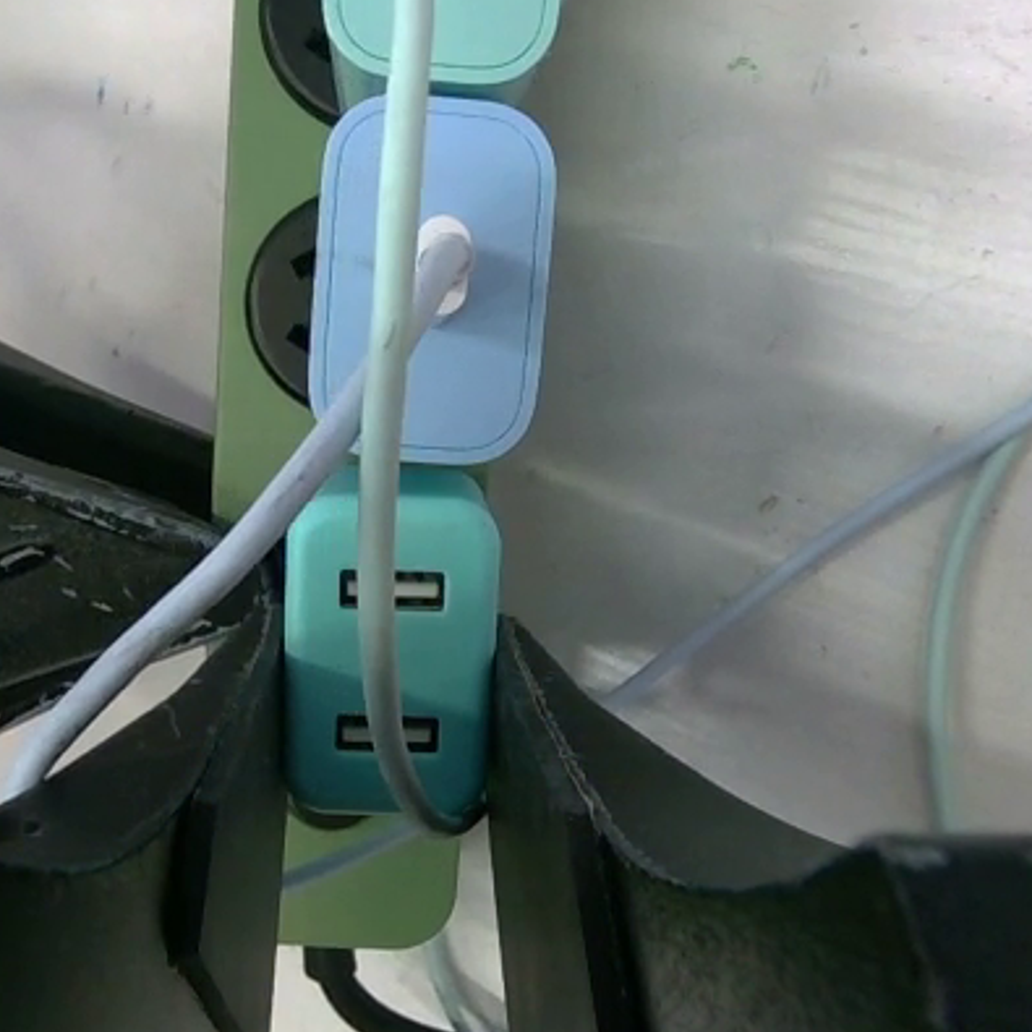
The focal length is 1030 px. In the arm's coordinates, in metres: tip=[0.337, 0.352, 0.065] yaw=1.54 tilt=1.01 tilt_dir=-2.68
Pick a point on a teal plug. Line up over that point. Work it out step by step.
Teal plug: pixel (448, 659)
Where the gripper would land: (390, 641)
Gap right in the image ≈ 0.015 m
Gap up in the image ≈ -0.001 m
Image right, in the arm's axes = (cos(yaw), sin(yaw)) = (cos(1.54), sin(1.54)) = (0.031, 1.000)
Image up, in the arm's axes = (-sin(yaw), cos(yaw)) = (-1.000, 0.031)
Move = gap right × image right + gap up × image up = 0.015 × (0.031, 1.000) + (-0.001) × (-1.000, 0.031) = (0.001, 0.015) m
Goal = tip + move = (0.337, 0.352) + (0.001, 0.015) = (0.338, 0.367) m
Distance to move = √(0.001² + 0.015²) = 0.015 m
Lined up already (within 0.02 m)? 0.015 < 0.02, so yes
